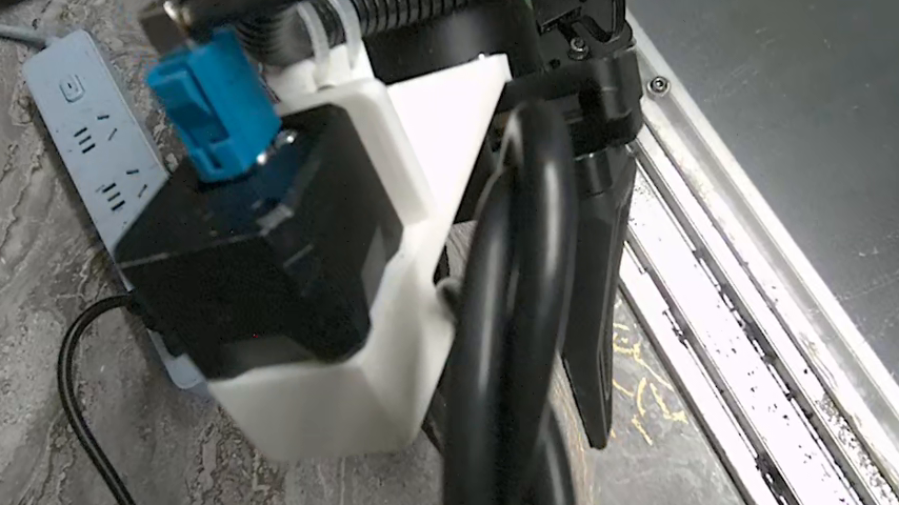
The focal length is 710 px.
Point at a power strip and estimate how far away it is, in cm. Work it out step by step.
Location: (98, 138)
Opposite edges: (60, 158), (136, 119)
Size in pixels = √((136 - 60)² + (158 - 119)²) = 85 px
Actual size ≈ 4.6 cm
Depth = focal length · actual size / size in pixels = 710 · 4.6 / 85 = 38.4 cm
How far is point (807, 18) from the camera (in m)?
0.408
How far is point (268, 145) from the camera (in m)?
0.111
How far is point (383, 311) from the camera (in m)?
0.114
